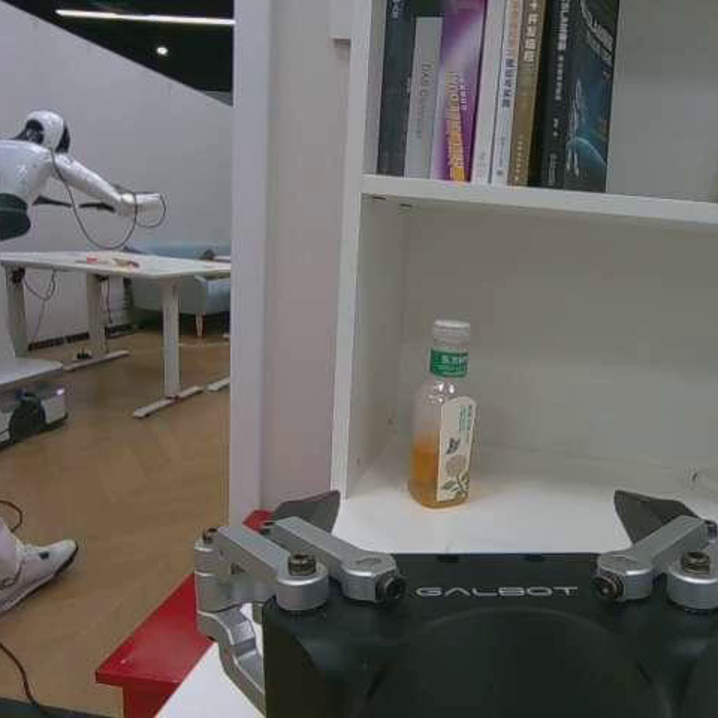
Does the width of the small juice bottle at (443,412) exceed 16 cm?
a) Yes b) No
b)
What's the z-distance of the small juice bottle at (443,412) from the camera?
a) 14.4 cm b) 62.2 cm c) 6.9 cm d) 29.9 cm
b)
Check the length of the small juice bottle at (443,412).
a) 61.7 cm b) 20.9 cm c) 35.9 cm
b)
